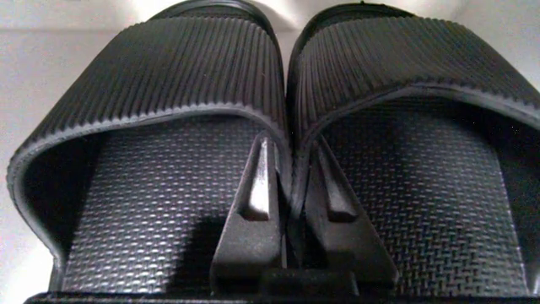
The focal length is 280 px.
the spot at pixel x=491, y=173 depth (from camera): 12.8 centimeters
